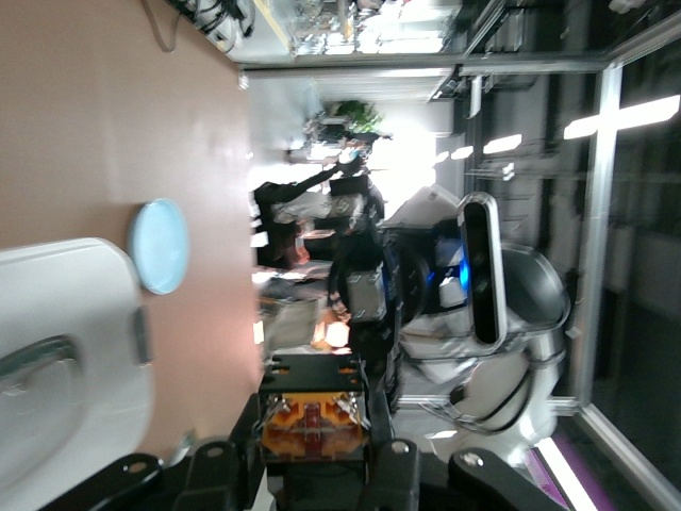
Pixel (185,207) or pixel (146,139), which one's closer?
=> The nearer one is pixel (146,139).
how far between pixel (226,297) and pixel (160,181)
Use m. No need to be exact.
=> ~0.46 m
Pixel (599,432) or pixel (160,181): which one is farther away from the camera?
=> Pixel (599,432), by depth.
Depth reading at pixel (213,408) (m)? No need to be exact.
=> 1.10 m or so.
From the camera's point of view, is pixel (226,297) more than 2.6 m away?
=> No.
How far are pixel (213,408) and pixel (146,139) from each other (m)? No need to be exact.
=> The distance is about 0.70 m.
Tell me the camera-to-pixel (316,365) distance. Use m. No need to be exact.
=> It's roughly 0.15 m from the lens.
